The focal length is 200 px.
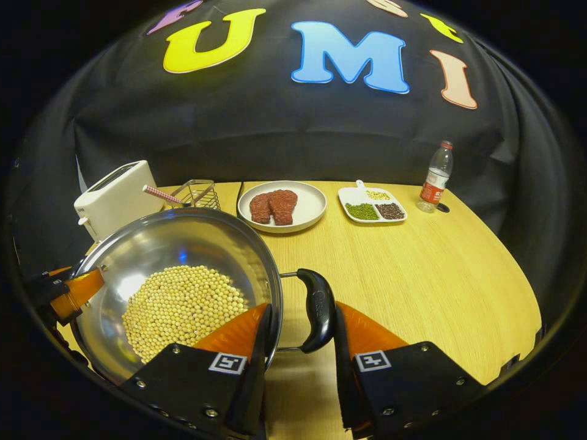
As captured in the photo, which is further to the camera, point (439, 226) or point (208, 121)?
point (208, 121)

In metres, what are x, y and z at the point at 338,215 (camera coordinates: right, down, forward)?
(0.106, -0.013, 0.457)

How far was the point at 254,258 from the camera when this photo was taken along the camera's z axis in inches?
7.31

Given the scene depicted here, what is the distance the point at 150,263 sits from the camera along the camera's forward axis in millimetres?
218

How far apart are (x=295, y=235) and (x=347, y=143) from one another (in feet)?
1.18

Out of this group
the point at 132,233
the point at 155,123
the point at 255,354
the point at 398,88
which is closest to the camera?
the point at 255,354

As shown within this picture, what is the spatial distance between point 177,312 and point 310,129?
0.56 metres

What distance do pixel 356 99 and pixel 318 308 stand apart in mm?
583

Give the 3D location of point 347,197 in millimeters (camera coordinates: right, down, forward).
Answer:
(140, -67, 501)

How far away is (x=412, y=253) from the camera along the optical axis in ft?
1.12

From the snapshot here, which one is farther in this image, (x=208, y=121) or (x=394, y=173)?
(x=394, y=173)

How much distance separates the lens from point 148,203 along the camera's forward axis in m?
0.40

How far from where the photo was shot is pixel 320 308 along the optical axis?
0.12 m

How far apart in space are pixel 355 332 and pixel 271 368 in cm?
17.8

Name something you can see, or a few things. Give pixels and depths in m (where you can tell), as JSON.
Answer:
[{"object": "water bottle", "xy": [434, 177]}, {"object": "plate", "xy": [307, 210], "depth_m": 0.467}, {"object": "pot", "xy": [180, 268], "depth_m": 0.227}]

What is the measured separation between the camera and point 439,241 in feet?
1.20

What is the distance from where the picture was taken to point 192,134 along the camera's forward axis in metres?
0.51

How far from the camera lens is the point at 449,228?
0.40 metres
